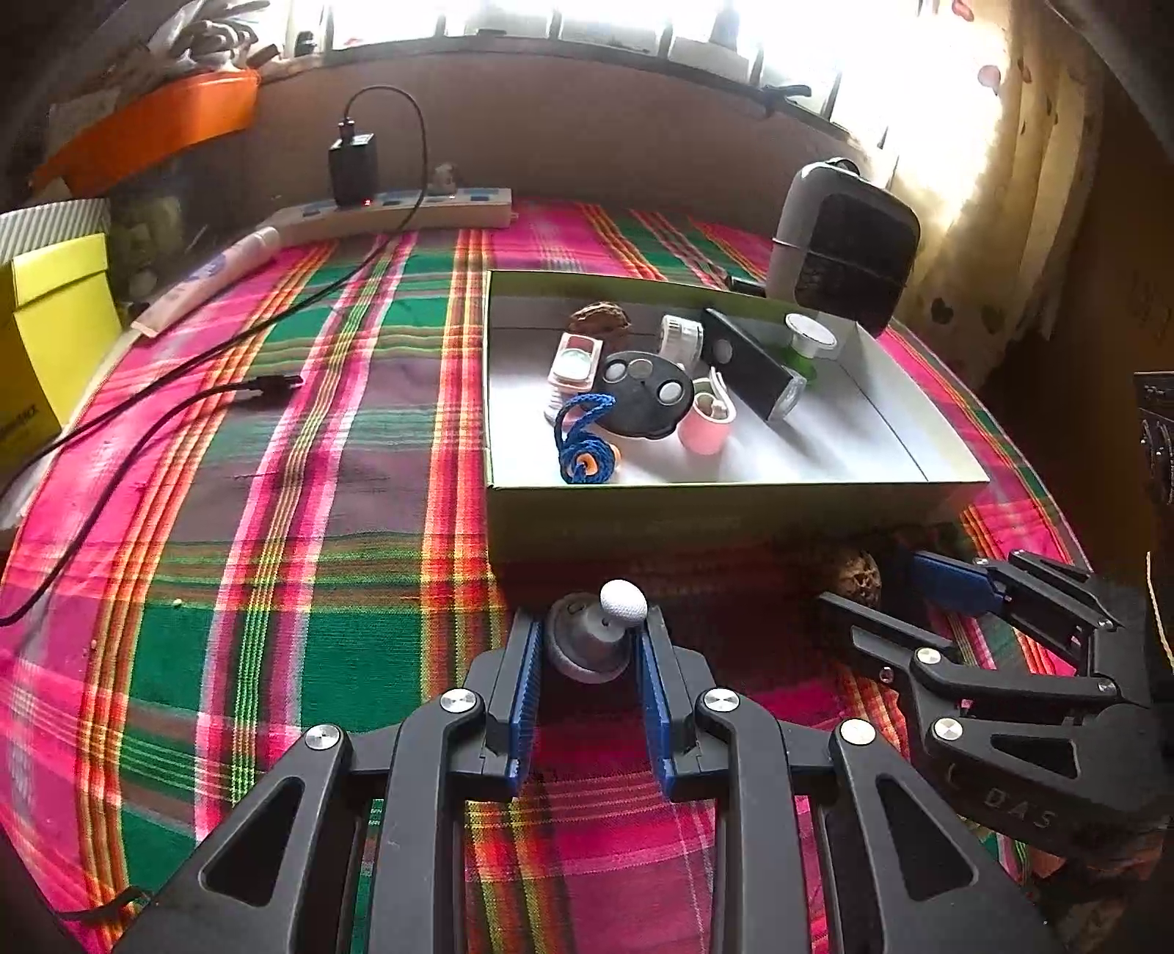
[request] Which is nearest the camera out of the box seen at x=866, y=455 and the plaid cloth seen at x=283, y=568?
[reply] plaid cloth
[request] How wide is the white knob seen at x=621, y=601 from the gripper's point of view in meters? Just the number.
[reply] 0.011
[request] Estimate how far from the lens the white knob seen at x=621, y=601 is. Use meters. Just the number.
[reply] 0.103
